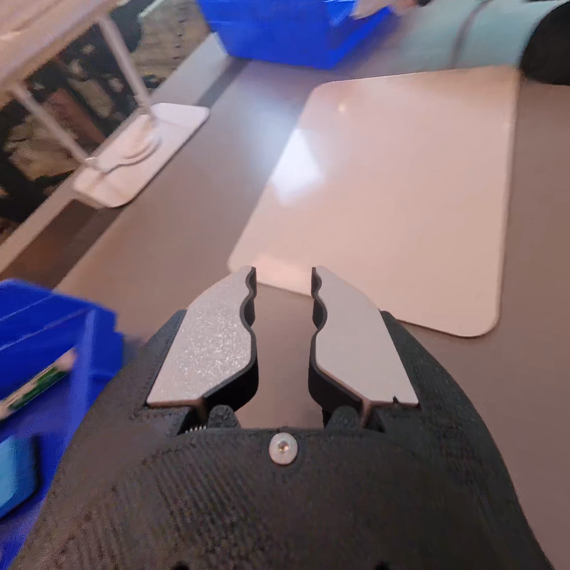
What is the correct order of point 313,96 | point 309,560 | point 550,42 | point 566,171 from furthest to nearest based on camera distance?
point 313,96 → point 550,42 → point 566,171 → point 309,560

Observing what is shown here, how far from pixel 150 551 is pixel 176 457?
1.3 cm

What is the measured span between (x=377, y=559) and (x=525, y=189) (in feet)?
0.92

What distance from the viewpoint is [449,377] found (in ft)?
0.23

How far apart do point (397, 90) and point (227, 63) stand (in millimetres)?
352

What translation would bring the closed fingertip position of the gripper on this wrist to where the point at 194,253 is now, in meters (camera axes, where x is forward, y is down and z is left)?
(0.130, -0.027, 0.103)

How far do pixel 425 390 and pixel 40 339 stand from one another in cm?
30.8

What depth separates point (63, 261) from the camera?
0.33m

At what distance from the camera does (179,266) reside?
0.27 m

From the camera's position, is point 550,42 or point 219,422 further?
point 550,42

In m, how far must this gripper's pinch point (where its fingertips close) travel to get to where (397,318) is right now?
0.10

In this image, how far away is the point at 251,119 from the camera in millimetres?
359

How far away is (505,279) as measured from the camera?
0.587 feet

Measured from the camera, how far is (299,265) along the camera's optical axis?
23.0cm

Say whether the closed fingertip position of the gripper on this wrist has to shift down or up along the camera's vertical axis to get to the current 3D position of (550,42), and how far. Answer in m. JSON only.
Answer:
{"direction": "up", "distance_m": 0.233}

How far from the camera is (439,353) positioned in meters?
0.17

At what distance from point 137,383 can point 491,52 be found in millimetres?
469

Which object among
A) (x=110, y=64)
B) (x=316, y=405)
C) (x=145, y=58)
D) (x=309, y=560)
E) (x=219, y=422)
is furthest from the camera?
(x=145, y=58)

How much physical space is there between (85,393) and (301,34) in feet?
1.62

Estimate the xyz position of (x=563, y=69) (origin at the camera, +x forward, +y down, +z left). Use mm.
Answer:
(229, -207, -267)

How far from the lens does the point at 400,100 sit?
28.8cm

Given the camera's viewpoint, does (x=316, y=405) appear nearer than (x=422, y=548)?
No

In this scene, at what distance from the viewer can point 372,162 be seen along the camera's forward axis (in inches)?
10.21

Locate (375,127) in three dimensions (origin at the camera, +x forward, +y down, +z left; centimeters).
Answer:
(28.1, -18.6, -10.6)

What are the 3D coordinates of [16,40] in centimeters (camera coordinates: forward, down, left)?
(23.0, -23.6, 25.9)

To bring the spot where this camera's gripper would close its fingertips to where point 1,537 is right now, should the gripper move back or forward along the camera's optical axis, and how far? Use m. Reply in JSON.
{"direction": "forward", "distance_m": 0.050}

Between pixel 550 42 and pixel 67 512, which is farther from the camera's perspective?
pixel 550 42
